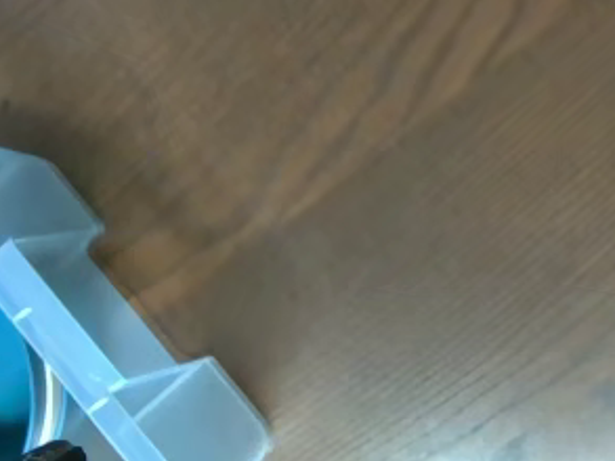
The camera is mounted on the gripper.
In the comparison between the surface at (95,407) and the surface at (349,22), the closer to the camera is the surface at (95,407).
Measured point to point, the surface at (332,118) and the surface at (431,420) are 7.3 inches apart.
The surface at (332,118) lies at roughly 15.6 inches from the camera.
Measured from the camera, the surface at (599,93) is 13.8 inches away.
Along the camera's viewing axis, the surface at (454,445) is 15.1 inches out.
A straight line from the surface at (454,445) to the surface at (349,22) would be 9.9 inches long.
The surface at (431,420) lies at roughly 15.3 inches from the camera.
